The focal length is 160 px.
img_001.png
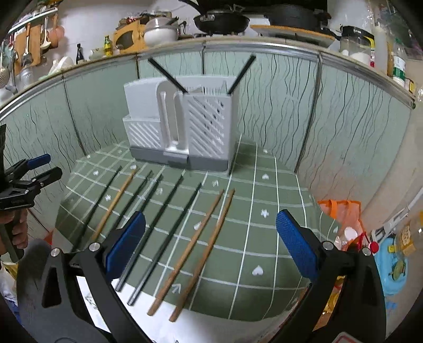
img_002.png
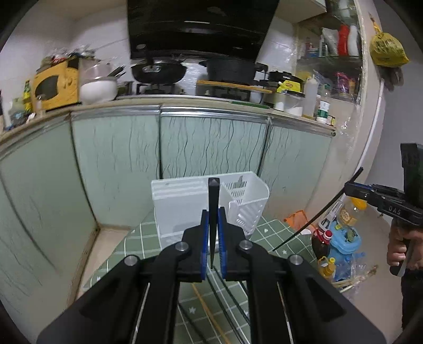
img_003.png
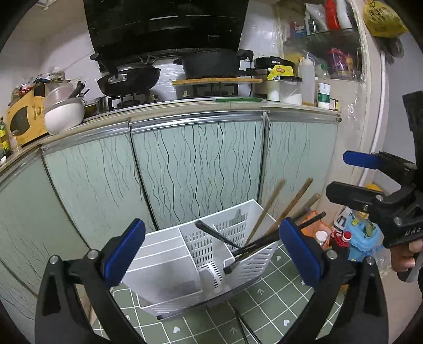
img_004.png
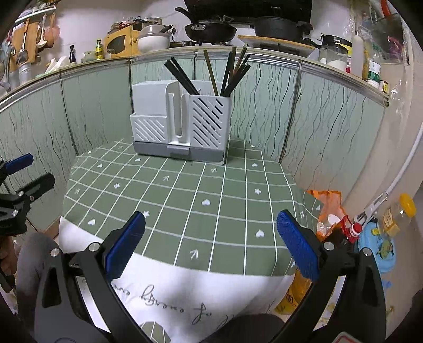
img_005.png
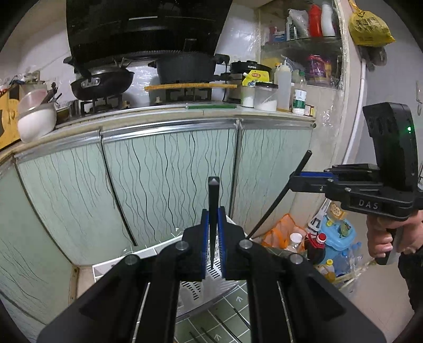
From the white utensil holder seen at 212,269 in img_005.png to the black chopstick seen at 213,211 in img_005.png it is 136 mm.
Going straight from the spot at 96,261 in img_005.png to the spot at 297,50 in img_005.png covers 1612 mm.
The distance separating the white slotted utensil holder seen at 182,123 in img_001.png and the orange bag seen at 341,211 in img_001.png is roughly 617 mm.
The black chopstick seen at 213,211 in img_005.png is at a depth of 110 mm.
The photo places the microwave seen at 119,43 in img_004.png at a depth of 822 mm.
